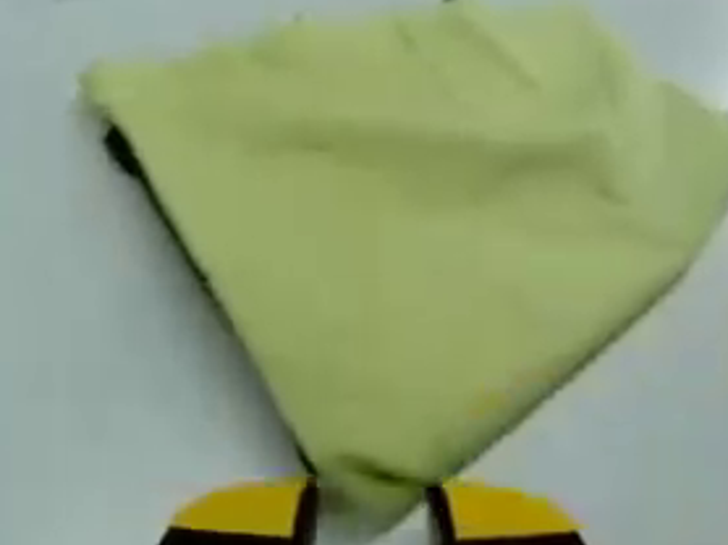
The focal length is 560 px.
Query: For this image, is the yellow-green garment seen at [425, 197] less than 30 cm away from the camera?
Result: yes
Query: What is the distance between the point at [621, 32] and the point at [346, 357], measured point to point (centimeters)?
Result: 42.6
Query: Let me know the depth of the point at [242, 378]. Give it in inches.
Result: 6.0
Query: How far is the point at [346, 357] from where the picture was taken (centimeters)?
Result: 15.7
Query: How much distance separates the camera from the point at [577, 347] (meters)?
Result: 0.181
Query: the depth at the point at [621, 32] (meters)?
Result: 0.425
